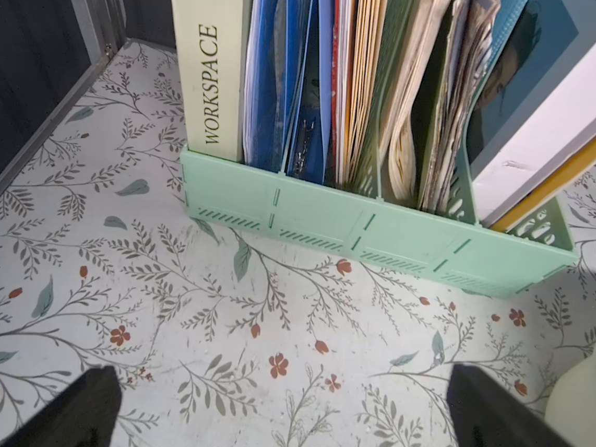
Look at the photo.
To center the gripper on the mint-green file organizer at pixel (451,251), go left or right? -> right
What is the projected distance from the fingertips to the mint-green file organizer at pixel (451,251) along the approach direction in mm? Digits only. -> 181
